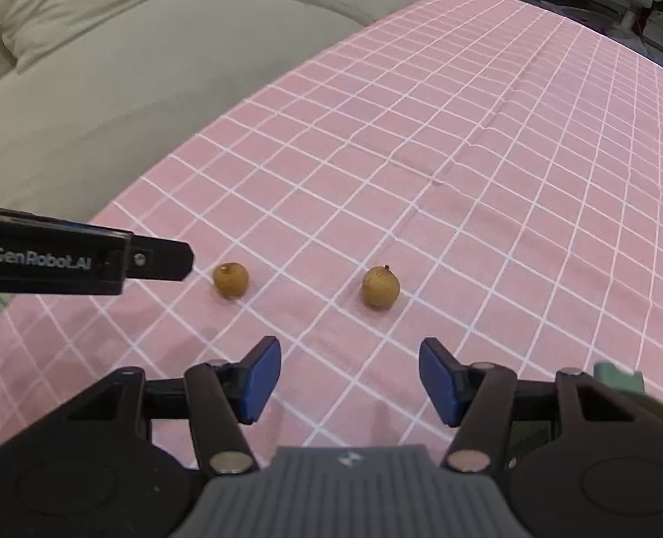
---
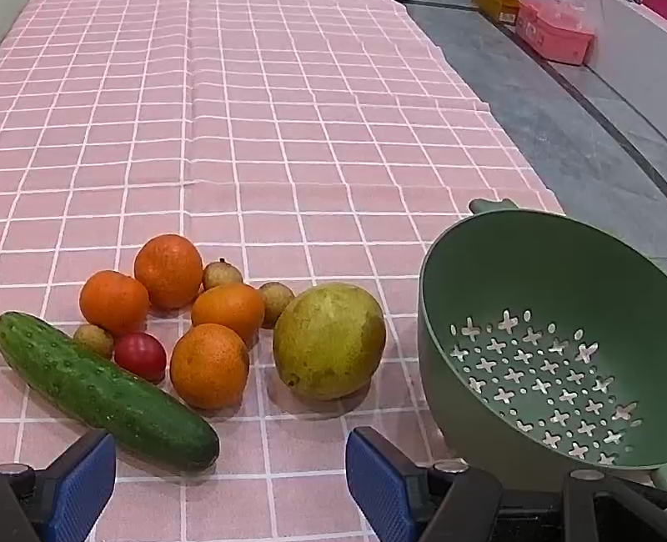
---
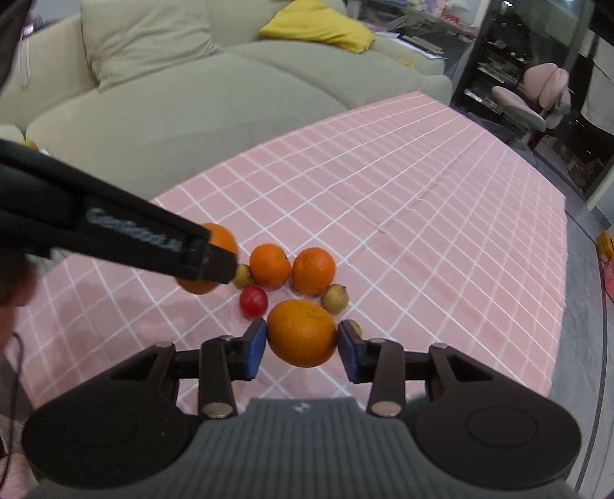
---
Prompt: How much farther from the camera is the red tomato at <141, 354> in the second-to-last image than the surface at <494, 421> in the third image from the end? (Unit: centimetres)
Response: 27.4 cm

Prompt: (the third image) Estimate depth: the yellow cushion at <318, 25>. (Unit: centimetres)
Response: 90.3 cm

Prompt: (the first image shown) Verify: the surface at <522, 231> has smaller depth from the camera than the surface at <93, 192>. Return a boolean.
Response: true

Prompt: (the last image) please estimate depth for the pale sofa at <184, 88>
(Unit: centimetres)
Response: 54.6 cm

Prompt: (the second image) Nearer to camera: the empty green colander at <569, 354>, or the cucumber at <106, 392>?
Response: the cucumber

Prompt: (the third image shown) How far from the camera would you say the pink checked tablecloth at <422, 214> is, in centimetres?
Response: 40.5 cm

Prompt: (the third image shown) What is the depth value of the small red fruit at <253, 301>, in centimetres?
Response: 26.5 cm

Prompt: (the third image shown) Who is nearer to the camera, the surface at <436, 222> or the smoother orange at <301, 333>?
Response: the smoother orange at <301, 333>

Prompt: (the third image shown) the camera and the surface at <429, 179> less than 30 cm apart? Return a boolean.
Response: false

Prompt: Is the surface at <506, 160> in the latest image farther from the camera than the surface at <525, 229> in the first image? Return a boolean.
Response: true

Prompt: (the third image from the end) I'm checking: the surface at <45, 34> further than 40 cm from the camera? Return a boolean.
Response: true

